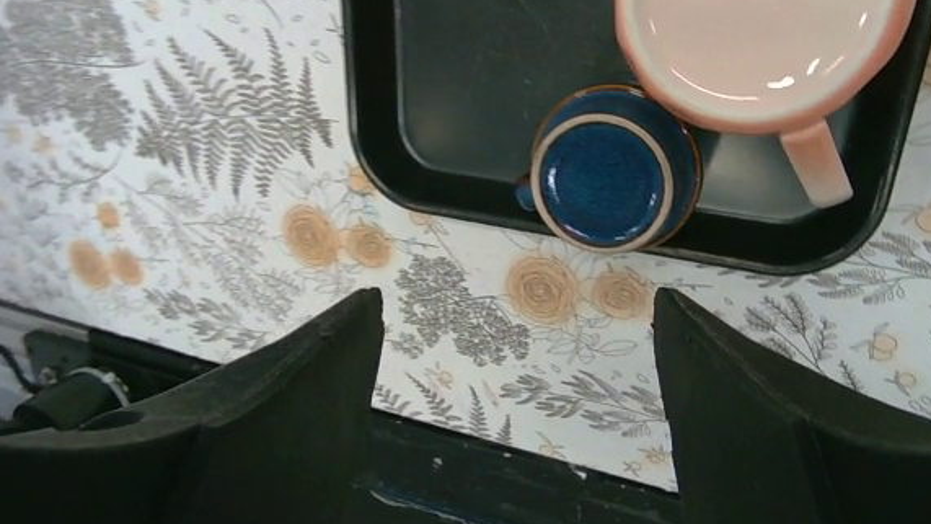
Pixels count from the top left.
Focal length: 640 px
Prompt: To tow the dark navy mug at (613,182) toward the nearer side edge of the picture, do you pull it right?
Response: yes

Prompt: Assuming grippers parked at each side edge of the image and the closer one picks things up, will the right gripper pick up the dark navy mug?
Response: yes

